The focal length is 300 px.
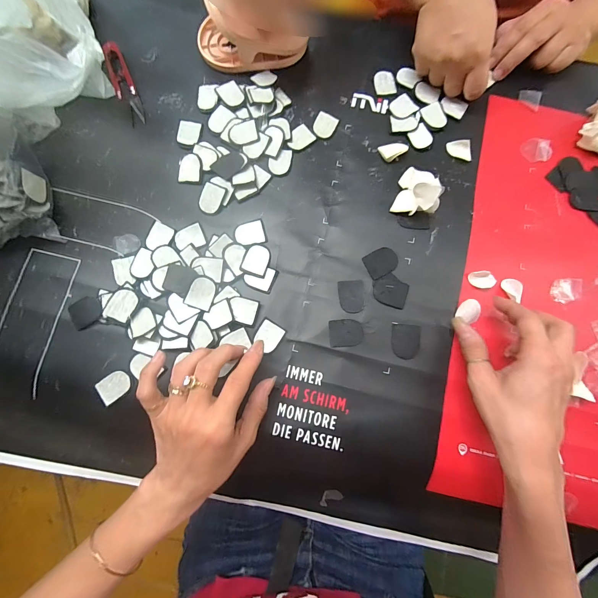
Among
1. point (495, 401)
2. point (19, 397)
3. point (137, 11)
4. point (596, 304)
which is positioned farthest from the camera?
point (137, 11)

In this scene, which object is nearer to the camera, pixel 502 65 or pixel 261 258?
pixel 261 258

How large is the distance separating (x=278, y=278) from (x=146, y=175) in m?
0.185

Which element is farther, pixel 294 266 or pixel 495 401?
pixel 294 266

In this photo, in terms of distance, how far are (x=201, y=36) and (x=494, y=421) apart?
49.9 cm

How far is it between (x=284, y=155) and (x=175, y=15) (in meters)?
0.218

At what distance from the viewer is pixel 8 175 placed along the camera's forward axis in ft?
0.901

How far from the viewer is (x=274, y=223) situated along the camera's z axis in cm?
32.1

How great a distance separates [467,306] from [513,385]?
9.1 centimetres

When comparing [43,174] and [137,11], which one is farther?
[137,11]

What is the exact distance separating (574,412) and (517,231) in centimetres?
19.4

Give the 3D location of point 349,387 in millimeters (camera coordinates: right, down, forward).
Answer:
(50, 88, 296)

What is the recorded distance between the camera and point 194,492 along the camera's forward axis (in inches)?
9.45

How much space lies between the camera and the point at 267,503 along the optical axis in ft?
1.195

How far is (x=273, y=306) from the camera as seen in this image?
30.9cm

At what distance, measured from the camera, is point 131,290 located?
298mm

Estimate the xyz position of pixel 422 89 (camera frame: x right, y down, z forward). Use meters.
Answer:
(0.145, -0.246, 0.350)

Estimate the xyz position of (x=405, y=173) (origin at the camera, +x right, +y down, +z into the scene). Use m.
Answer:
(0.114, -0.134, 0.320)

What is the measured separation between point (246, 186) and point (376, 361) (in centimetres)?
23.0

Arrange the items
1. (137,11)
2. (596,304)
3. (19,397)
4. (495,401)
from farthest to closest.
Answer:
(137,11) → (596,304) → (19,397) → (495,401)

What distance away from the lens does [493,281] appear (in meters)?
0.317

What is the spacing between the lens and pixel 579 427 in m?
0.298

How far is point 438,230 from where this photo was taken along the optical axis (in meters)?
0.325
